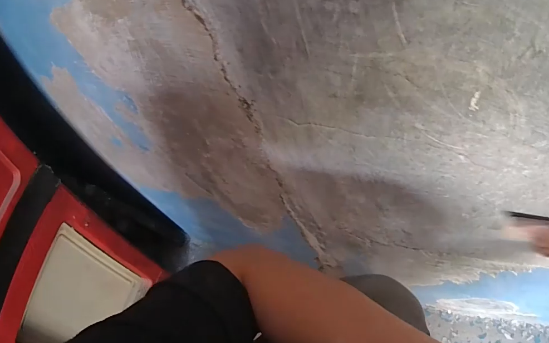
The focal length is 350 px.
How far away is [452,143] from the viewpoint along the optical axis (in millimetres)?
229

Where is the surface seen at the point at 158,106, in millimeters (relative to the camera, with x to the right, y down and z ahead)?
(-135, -73, 372)

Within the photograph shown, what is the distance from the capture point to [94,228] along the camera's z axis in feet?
1.97

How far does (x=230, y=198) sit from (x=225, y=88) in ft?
0.78

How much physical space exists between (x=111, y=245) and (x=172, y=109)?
0.38 metres

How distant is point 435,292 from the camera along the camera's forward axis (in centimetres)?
51.8

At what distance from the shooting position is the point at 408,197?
1.038 ft

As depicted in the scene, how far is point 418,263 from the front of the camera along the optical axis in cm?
43.9

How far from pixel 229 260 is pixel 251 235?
1.109 feet

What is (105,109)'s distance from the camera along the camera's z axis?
0.43m

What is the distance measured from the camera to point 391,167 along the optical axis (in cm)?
28.5

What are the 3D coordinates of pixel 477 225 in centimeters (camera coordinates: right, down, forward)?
(20.5, 5.5, 30.3)

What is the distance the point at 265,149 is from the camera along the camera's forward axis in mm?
352

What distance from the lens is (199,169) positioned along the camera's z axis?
1.523 ft

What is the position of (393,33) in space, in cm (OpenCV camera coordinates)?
(6.4, -8.1, 17.9)
